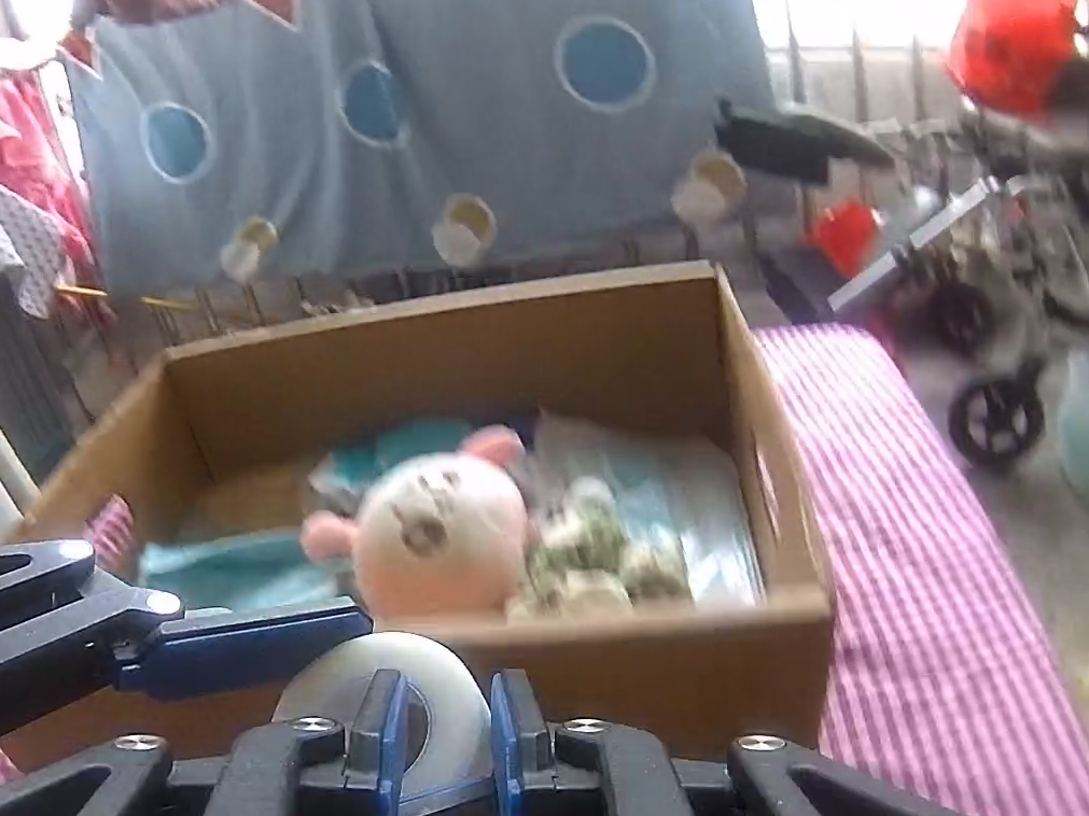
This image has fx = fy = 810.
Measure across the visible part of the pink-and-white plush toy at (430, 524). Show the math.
Actual size ≈ 12.0 cm
Opposite edges: (302, 535), (527, 517)
Size in pixels = sqrt((527 - 302)^2 + (535 - 517)^2) = 226 px
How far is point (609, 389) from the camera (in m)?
0.484
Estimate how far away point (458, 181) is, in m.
1.775
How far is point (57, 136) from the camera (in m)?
1.930
